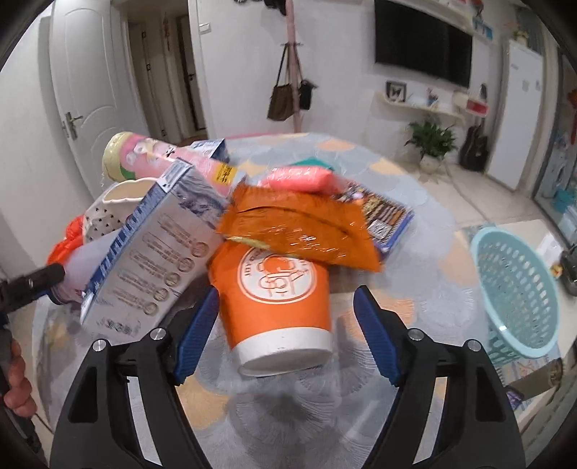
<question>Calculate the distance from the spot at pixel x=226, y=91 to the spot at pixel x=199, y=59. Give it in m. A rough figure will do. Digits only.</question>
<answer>0.35</answer>
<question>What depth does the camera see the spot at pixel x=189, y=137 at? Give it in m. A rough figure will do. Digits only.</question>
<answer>2.81</answer>
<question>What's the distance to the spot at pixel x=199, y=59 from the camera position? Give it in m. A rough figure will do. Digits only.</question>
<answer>1.15</answer>
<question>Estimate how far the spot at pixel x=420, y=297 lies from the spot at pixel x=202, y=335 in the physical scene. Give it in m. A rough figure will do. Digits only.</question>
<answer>0.15</answer>
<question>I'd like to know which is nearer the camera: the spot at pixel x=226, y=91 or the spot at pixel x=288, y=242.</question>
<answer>spot at pixel x=288, y=242</answer>
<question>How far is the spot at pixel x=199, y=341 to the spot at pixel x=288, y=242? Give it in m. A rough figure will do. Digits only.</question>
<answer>0.07</answer>
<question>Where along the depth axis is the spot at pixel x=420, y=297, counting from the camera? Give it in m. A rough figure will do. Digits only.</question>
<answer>0.14</answer>
